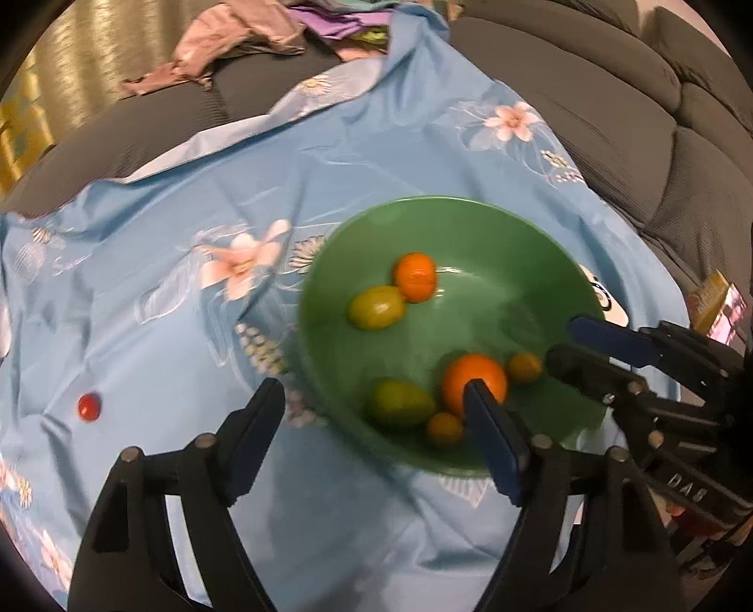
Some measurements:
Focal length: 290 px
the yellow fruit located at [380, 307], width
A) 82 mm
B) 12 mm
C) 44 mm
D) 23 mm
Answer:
C) 44 mm
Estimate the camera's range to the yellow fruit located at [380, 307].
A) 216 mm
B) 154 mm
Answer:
A) 216 mm
